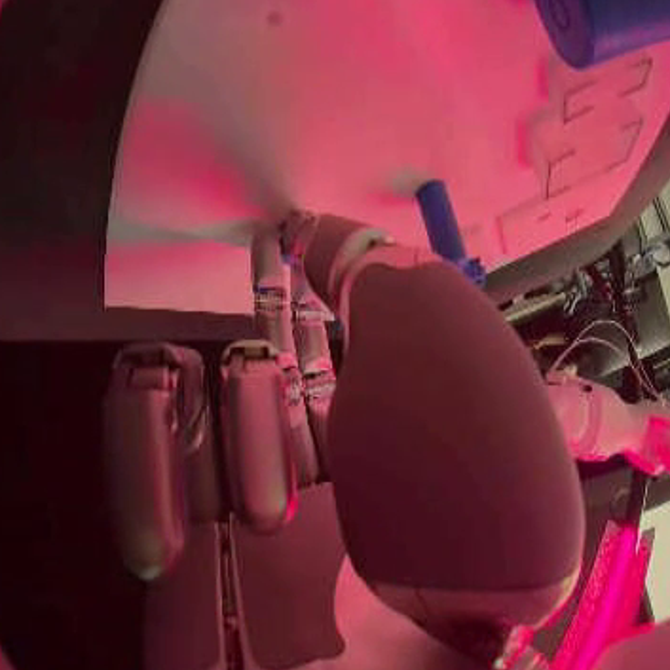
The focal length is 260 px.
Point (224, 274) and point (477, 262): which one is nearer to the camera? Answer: point (224, 274)
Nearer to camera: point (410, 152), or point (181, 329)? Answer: point (410, 152)
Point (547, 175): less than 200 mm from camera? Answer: yes
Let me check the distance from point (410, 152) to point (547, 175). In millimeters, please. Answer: 83 mm
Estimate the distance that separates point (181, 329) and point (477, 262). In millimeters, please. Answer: 315 mm
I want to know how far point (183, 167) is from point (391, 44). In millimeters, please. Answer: 87 mm
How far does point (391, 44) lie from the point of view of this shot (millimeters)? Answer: 62 mm
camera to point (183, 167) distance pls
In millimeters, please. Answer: 87 mm
